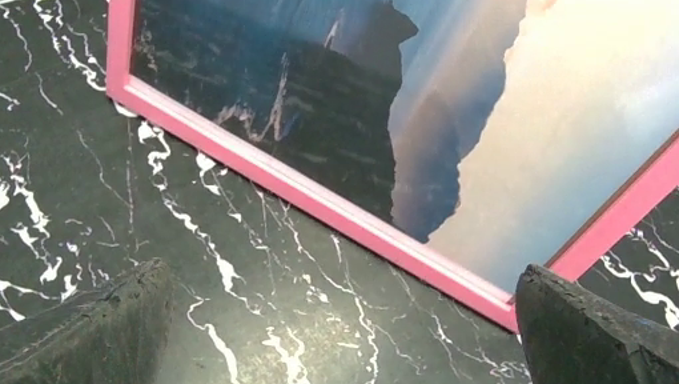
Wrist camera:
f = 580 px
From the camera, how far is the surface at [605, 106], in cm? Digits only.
36.0
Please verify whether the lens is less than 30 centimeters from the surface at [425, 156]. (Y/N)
N
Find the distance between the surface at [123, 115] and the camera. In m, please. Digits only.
0.539
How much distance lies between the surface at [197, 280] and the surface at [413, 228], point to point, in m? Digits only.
0.185
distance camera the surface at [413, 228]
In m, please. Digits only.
0.488
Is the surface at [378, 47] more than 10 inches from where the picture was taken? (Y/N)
Y
